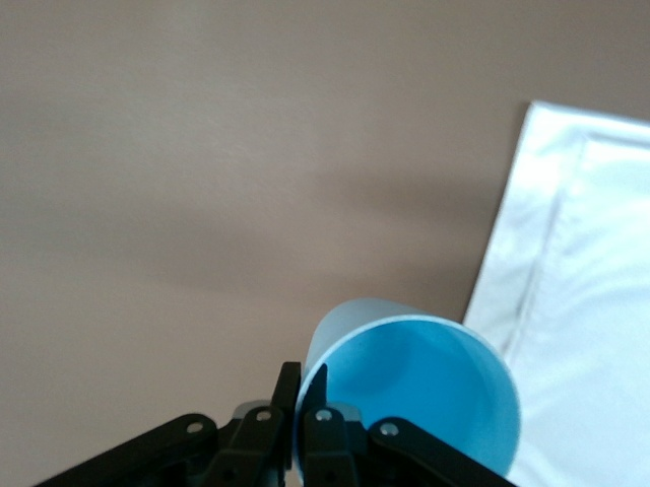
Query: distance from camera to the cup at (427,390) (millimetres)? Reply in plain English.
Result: In this image, the depth of the cup at (427,390) is roughly 200 mm.
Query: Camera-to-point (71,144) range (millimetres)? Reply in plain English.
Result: Point (71,144) is at a depth of 348 mm.
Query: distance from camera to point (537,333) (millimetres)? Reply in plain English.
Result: Point (537,333) lies at roughly 350 mm from the camera.
